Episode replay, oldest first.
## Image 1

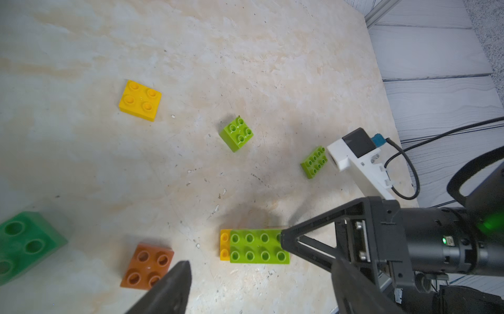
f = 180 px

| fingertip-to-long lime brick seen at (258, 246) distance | 10.3 cm. |
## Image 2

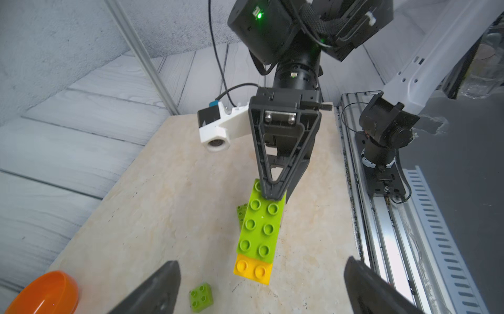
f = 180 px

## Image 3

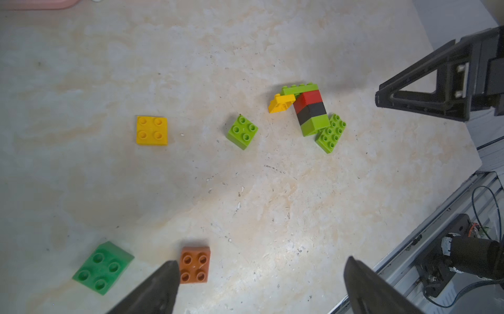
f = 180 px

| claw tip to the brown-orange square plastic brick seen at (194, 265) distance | 13.1 cm. |
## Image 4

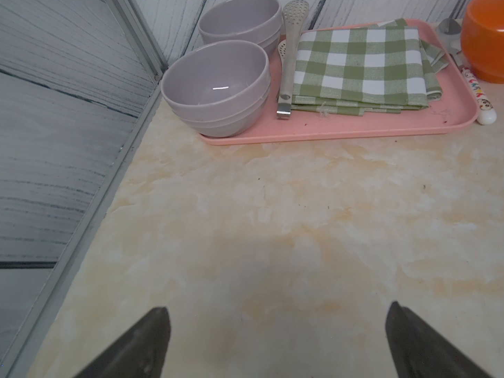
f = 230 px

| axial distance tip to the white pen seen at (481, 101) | 18.5 cm. |
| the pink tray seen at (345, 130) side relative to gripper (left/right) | Right. |
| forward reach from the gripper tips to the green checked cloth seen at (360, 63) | 25.2 cm. |
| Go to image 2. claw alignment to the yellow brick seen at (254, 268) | Left: 0.4 cm; down: 4.9 cm. |
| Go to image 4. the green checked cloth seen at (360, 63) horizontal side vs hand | Right. |
